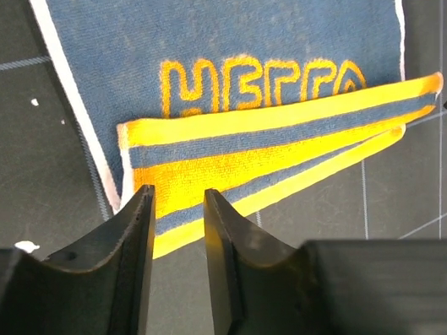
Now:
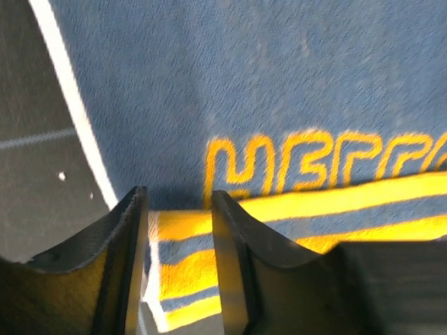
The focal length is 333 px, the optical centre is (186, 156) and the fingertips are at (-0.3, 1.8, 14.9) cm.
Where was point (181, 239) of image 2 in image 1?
[149, 145]
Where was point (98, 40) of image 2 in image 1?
out of view
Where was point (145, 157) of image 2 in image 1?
[110, 75]
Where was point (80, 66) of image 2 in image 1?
out of view
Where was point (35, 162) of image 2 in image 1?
[9, 88]
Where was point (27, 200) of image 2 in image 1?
[2, 126]
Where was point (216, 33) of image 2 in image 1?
out of view
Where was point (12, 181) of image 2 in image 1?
out of view
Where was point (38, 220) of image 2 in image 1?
[13, 147]
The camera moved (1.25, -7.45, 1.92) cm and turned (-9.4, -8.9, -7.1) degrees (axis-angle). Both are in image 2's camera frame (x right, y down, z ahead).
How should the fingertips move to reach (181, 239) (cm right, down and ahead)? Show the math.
Same point in image 1: (149, 145)
Lens distortion: small
With the camera's turn undone = (149, 145) rotated by (9.4, 8.9, 7.1) degrees = (206, 88)
Parallax in y = 88 - 239 = -151 px
Pixels from centre = 88 - 156 = -68 px
Depth = (focal length · move down - pixels from centre · move ahead) / parallax = (333 · (-7.45) - (-68) · 1.92) / (-151) = (-2480.85 - (-130.56)) / (-151) = -2350.29 / (-151) = 15.6 cm
Right of the camera = (x - centre x) · depth / focal length = (181 - 186) · 15.6 / 333 = -0.2 cm
Down from the camera = (y - centre y) · depth / focal length = (239 - 156) · 15.6 / 333 = 3.9 cm
Offset = (right, down, depth) - fingertips = (-0.2, 3.9, 15.6) - (-0.3, 1.8, 14.9) = (0.1, 2.1, 0.7) cm
Is that point where the fingertips would close? no
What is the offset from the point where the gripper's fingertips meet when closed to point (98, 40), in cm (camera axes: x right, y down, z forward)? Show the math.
Same point in image 1: out of view, so can't triangulate
Depth ≈ 13.5 cm
Right of the camera = (x - centre x) · depth / focal length = (98 - 186) · 13.5 / 333 = -3.6 cm
Down from the camera = (y - centre y) · depth / focal length = (40 - 156) · 13.5 / 333 = -4.7 cm
Offset = (right, down, depth) - fingertips = (-3.6, -4.7, 13.5) - (-0.3, 1.8, 14.9) = (-3.3, -6.5, -1.4) cm
Is that point where the fingertips would close? no
